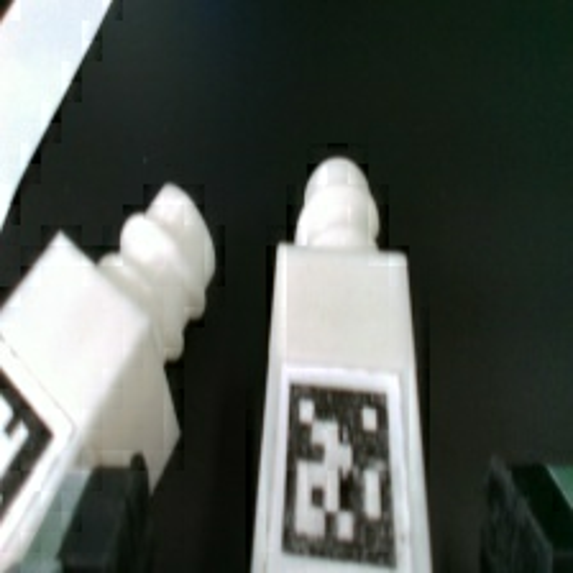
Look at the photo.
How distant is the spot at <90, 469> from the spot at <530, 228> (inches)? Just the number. 5.6
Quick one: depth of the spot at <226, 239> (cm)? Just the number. 14.2
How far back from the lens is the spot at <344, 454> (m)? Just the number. 0.079
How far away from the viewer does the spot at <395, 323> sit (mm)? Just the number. 90
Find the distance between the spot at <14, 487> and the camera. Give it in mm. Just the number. 76
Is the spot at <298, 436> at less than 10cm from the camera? yes
